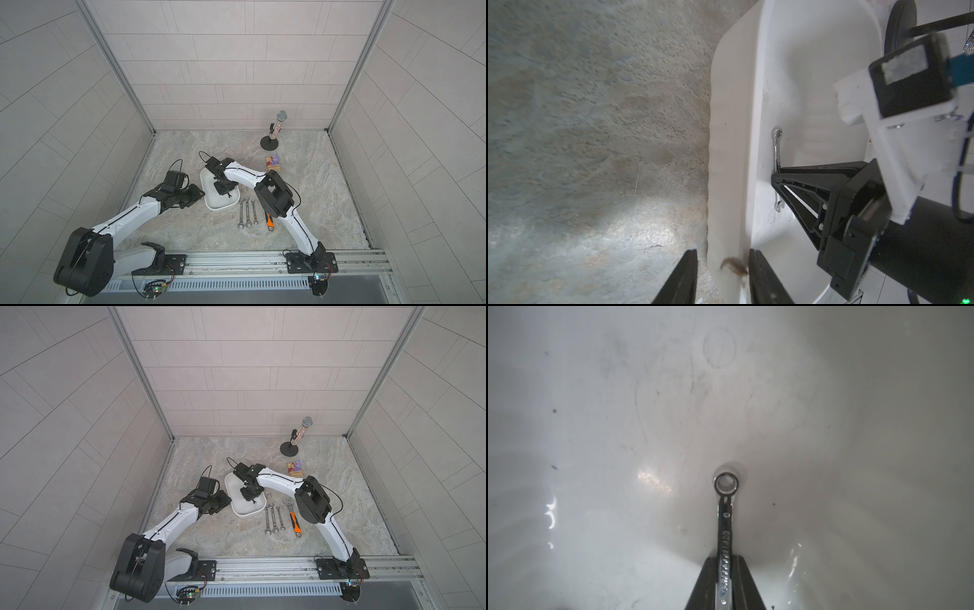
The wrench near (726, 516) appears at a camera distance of 0.084 meters.
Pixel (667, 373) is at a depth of 0.066 meters.
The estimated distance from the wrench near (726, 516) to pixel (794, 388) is 0.061 meters.
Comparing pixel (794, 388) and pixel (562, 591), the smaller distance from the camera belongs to pixel (794, 388).
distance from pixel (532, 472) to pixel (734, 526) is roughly 0.093 meters
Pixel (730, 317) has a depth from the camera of 0.061 meters.
